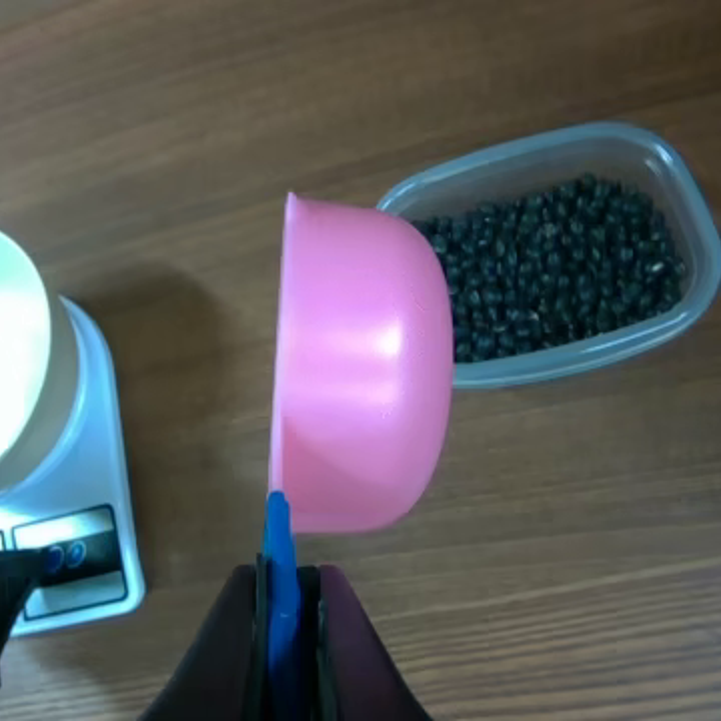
Query: What advance is still needed to bring the fingertips level with the bowl located at 613,151?
Options: 0.524 m | 0.274 m | 0.143 m
Result: 0.274 m
Query: lateral/vertical alignment correction for the bowl located at 613,151
Options: left by 0.164 m, then up by 0.031 m | right by 0.164 m, then down by 0.031 m | right by 0.164 m, then up by 0.031 m | left by 0.164 m, then down by 0.031 m
Result: right by 0.164 m, then up by 0.031 m
Query: What left-right and up-down translation of the end effector aligns it with the pink scoop, leaving depth alone?
Options: right by 0.013 m, then down by 0.032 m | right by 0.013 m, then up by 0.032 m
Result: right by 0.013 m, then up by 0.032 m
Query: how far till the fingertips are even with the pink scoop
Options: 0.015 m | 0.030 m
Result: 0.030 m
